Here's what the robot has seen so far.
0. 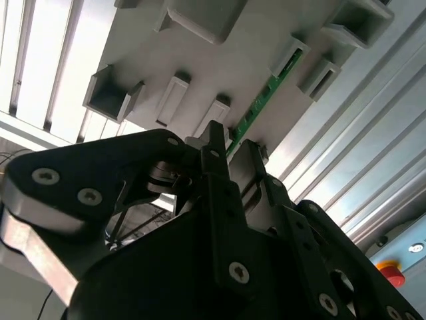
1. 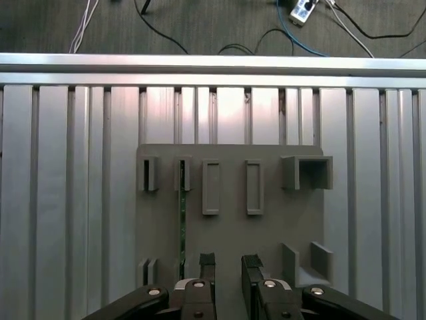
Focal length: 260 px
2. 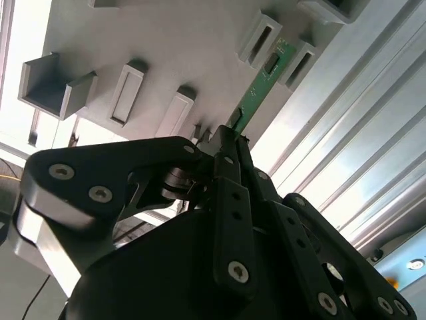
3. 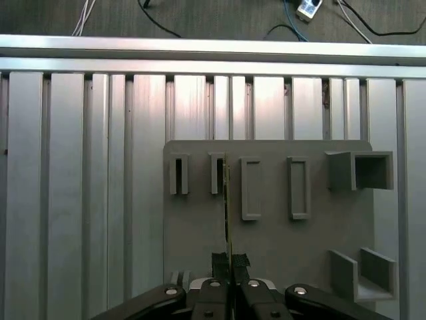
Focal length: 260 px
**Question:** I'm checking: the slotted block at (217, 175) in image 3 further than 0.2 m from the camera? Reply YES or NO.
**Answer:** YES

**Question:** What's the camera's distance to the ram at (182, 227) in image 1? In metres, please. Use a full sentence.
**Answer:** The depth of the ram at (182, 227) in image 1 is 0.28 m.

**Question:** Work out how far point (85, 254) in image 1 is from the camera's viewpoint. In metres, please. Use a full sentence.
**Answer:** Along the camera's viewing axis, point (85, 254) in image 1 is 0.29 m out.

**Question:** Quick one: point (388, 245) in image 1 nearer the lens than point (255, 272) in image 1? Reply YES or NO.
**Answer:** NO

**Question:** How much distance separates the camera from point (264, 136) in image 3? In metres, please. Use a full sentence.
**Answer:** Judging by eye, point (264, 136) in image 3 is 0.26 m from the camera.

